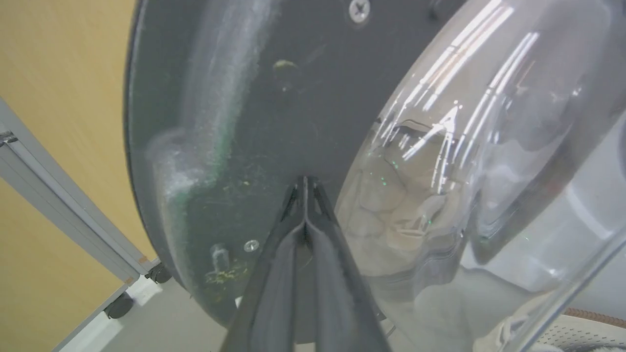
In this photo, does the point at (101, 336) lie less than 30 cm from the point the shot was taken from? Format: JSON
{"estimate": false}
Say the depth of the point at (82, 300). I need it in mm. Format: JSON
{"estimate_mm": 561}
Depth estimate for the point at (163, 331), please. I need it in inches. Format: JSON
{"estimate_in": 23.2}
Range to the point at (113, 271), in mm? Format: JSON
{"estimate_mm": 601}
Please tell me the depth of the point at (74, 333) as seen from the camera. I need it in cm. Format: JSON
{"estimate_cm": 56.7}
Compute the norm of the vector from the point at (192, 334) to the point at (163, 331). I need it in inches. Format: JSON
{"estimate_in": 3.3}
